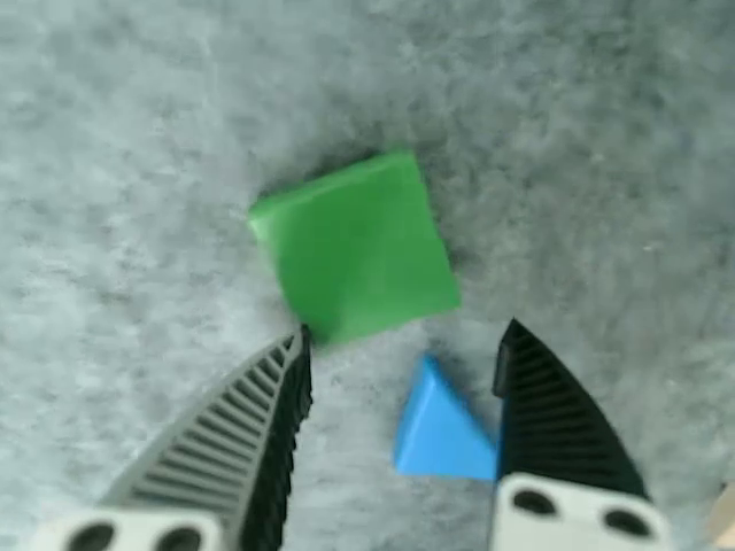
Question: Need depth of pixel <598, 450> from the camera. (Unit: mm) A rough figure will do. Use a full sentence.
Answer: The distance between the lens and pixel <598, 450> is 84 mm.

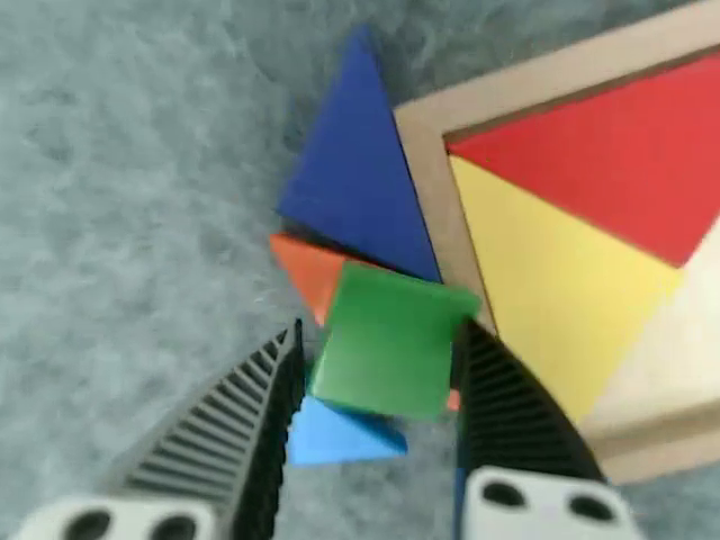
Question: Need depth of pixel <26, 263> from the camera. (Unit: mm) A rough figure will do. Use a full sentence.
Answer: The distance between the lens and pixel <26, 263> is 137 mm.

